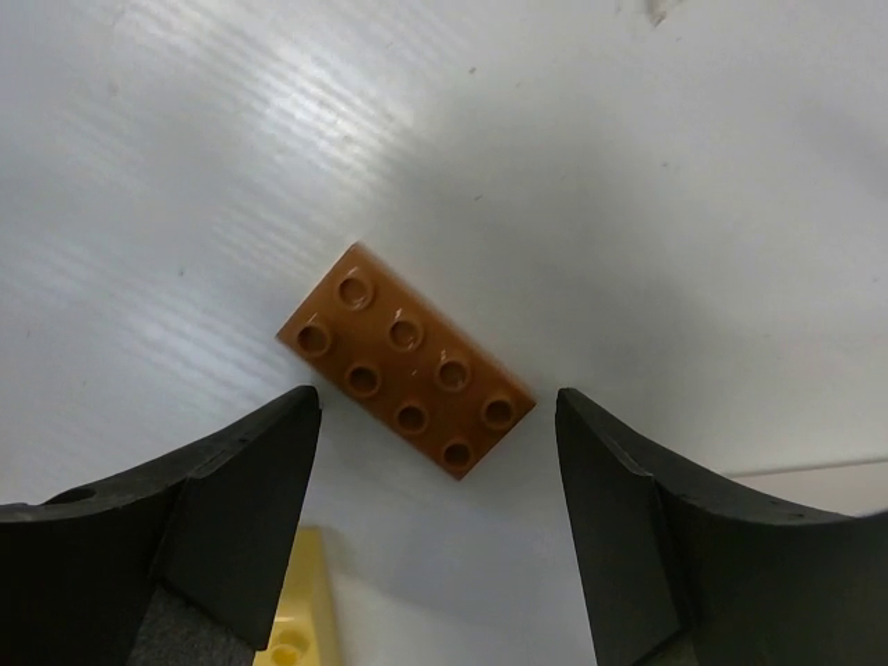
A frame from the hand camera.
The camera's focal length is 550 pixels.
[request] Is the gripper's aim off the orange lego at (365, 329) by no more than 50 millimetres? (yes/no)
[reply] yes
[request] How much reach is still needed along the approach axis to get level with the orange lego?
[reply] 9 millimetres
